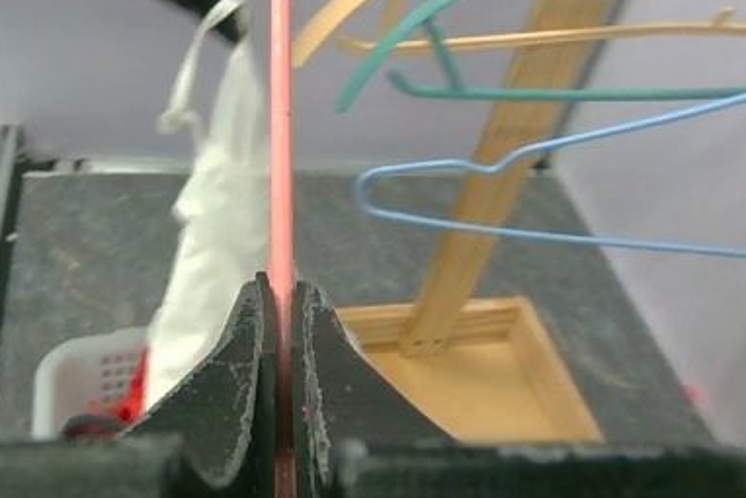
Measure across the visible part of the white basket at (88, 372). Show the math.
True size ≈ 5.9 cm
Opposite edges: (66, 342), (100, 402)
Size in the image = √((100 − 66)² + (402 − 342)²) = 69 px
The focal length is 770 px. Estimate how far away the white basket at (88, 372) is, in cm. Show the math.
Depth = focal length × true size / size in the image = 770 × 5.9 / 69 = 65.8 cm
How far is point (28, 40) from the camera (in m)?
0.886
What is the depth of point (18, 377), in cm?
70.3
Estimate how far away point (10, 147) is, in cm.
93.5
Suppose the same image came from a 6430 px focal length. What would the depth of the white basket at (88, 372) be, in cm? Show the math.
Depth = focal length × true size / size in the image = 6430 × 5.9 / 69 = 549.8 cm
